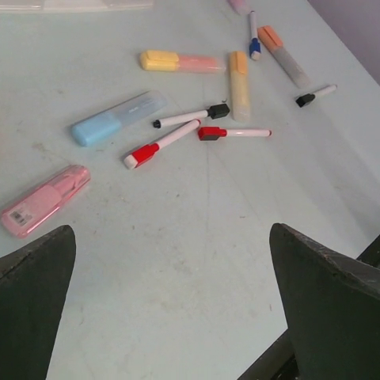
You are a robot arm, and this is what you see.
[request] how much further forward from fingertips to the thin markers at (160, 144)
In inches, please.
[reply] Estimated 7.2 inches.
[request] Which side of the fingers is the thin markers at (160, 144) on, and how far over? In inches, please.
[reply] It comes to 0.5 inches left.
